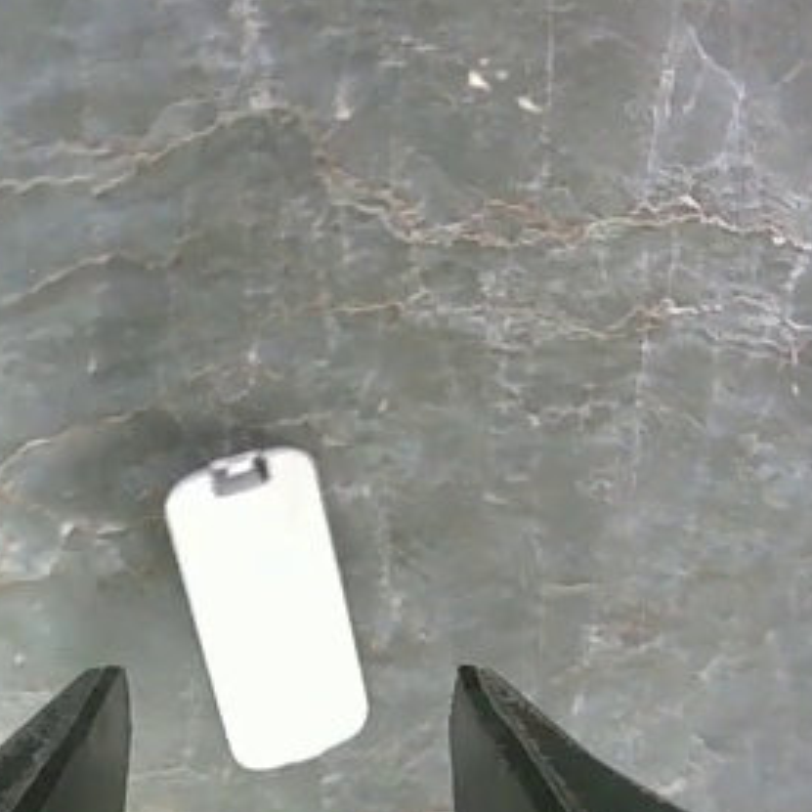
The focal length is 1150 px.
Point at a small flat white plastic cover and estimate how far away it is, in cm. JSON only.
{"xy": [268, 605], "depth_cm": 20.4}
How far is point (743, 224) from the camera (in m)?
0.222
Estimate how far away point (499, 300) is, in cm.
21.0
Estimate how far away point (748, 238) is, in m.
0.223
